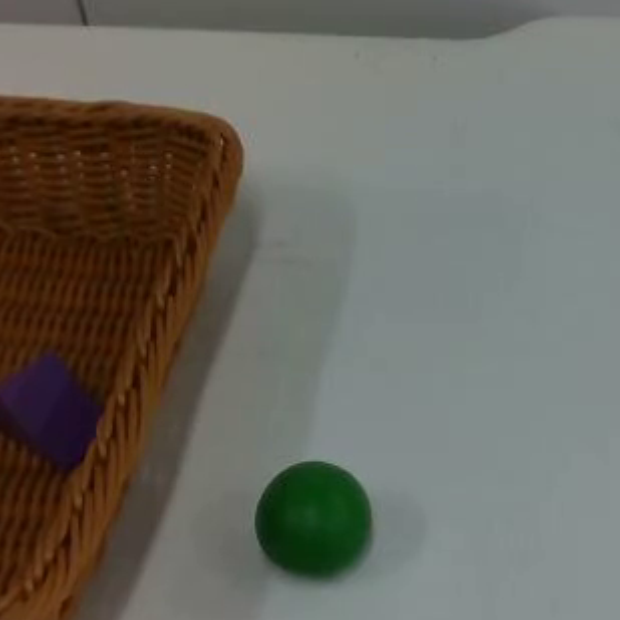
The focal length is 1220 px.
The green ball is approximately 43 millimetres in width.
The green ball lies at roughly 444 millimetres from the camera.
